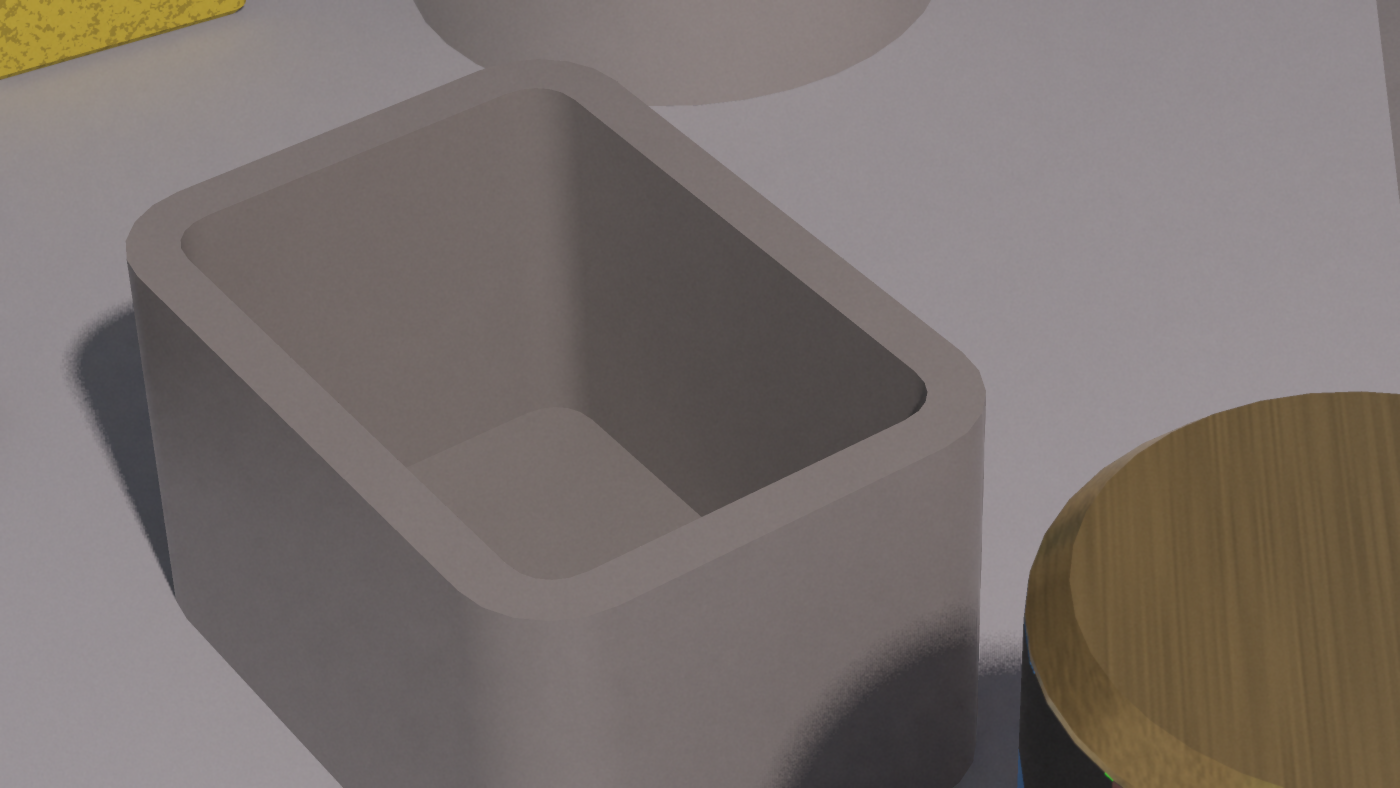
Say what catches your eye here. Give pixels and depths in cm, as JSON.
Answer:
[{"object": "bin", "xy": [569, 440], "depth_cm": 56.4}]

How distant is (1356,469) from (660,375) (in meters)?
0.188

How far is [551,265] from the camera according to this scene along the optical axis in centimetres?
55.4

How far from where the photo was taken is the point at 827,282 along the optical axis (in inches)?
19.63

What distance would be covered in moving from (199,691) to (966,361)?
120 millimetres

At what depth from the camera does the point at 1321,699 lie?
34.4cm

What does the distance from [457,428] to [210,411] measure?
0.226ft

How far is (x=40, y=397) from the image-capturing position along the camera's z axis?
580 mm

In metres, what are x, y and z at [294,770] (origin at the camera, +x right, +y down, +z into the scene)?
(-0.054, 0.050, 0.516)

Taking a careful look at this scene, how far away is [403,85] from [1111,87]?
0.118m

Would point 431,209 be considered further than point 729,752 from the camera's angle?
Yes

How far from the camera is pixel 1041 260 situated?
0.601 metres

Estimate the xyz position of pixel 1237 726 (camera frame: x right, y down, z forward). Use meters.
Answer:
(0.048, 0.029, 0.341)

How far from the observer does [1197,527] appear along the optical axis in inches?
14.28

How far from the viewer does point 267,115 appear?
0.638 meters

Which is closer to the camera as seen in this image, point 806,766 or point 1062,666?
point 1062,666

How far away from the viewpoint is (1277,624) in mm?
352

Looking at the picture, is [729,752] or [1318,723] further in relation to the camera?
[729,752]
